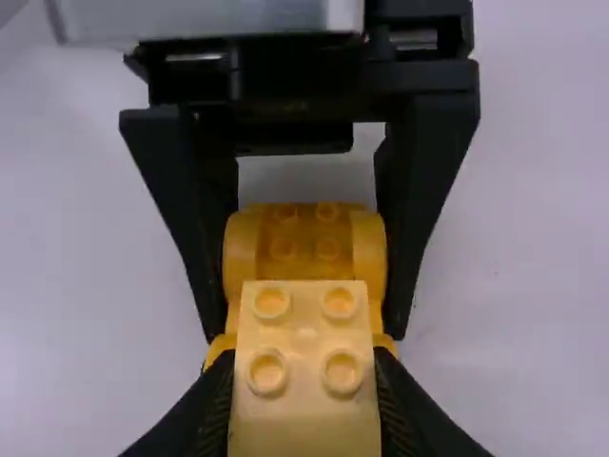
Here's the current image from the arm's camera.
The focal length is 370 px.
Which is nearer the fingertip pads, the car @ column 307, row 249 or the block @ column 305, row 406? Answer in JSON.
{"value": "block"}
